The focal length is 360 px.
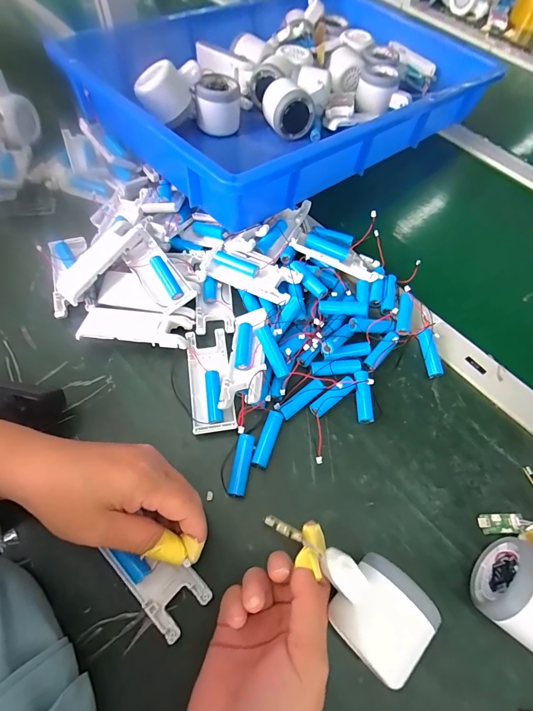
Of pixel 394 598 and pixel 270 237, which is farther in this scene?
pixel 270 237

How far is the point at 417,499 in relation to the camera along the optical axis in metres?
0.314

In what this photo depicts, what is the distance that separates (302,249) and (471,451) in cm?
26.5

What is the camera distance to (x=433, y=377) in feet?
1.203

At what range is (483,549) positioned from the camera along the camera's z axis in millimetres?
293

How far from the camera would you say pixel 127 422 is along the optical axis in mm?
333

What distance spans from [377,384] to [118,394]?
0.254 m

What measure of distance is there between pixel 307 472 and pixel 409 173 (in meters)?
0.468

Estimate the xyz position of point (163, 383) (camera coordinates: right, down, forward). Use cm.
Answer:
(-10.0, 2.7, 35.2)

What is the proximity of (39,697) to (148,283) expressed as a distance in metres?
0.317

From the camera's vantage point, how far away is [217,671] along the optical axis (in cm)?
21.7

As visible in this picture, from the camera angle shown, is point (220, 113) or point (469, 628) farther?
point (220, 113)

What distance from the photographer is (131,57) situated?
0.528m

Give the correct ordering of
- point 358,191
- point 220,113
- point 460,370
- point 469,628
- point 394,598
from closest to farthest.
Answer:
point 394,598 → point 469,628 → point 460,370 → point 220,113 → point 358,191

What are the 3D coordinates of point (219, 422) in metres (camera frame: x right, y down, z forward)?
(-0.042, 0.060, 0.324)

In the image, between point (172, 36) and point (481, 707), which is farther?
point (172, 36)

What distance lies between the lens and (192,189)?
37.3cm

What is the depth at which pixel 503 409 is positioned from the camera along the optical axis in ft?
1.167

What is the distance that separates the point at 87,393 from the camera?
0.341 meters

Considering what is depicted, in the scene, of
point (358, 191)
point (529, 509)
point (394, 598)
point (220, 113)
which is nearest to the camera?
point (394, 598)

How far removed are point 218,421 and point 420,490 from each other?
0.625ft

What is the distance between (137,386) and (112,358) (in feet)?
0.129

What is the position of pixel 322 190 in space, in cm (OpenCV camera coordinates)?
(7.0, -20.6, 44.7)
